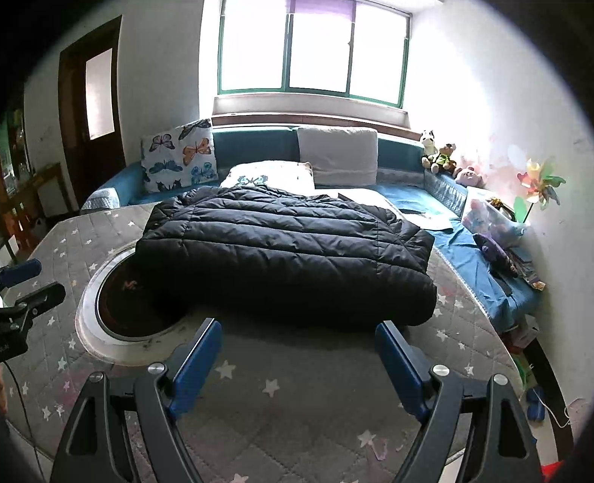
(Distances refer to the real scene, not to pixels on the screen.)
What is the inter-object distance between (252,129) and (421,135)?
1667 mm

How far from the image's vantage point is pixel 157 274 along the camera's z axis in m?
0.26

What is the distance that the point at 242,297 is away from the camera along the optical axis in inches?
10.27

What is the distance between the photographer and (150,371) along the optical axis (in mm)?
62

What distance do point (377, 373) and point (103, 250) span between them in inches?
22.83

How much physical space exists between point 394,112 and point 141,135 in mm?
2606

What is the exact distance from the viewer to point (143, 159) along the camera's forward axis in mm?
1391

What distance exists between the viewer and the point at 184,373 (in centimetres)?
6.7

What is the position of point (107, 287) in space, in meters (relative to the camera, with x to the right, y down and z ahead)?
(-0.341, 0.075, 0.305)

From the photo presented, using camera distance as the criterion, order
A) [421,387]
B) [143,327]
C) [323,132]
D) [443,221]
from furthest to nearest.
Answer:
[323,132], [443,221], [143,327], [421,387]

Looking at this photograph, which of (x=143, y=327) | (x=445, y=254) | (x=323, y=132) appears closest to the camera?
(x=143, y=327)

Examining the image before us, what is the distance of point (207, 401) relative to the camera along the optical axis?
19.5cm

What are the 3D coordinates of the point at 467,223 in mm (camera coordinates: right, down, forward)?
(1041, -128, 1134)

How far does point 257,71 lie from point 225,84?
36.7 cm

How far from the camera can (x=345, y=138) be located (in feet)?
5.20

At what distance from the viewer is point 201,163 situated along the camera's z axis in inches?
59.94

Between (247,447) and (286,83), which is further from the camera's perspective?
(286,83)

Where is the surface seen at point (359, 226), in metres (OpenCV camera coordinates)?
(0.086, -0.021, 0.310)

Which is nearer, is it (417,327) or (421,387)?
(421,387)

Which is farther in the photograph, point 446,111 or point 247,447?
point 446,111

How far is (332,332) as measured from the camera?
0.28 m

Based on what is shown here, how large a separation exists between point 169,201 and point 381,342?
38.2 centimetres

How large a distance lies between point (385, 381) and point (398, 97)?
301.8cm
